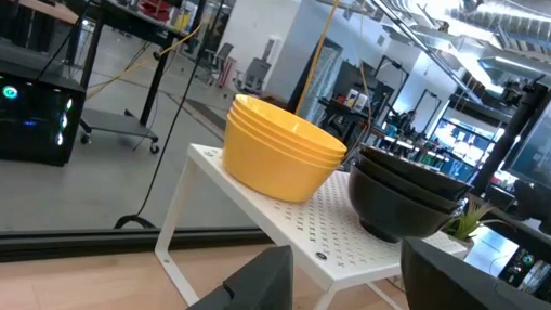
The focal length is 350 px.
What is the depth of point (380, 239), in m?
0.367
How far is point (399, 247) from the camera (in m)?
0.371
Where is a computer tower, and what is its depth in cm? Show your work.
Position in the image: (23, 111)
Endpoints: (18, 159), (29, 68)
Size in pixels = sqrt((29 - 18)^2 + (159 - 68)^2) = 92 px
Actual size ≈ 51.8 cm
Distance from the camera = focal length * actual size / size in pixels = 350 * 51.8 / 92 = 197.1 cm
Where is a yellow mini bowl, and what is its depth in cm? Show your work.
Position in the image: (241, 113)
Endpoints: (231, 109), (333, 159)
Size in pixels = sqrt((333 - 231)^2 + (159 - 109)^2) = 114 px
Actual size ≈ 10.1 cm
Distance from the camera = focal length * actual size / size in pixels = 350 * 10.1 / 114 = 31.0 cm
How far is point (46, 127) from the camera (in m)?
2.049
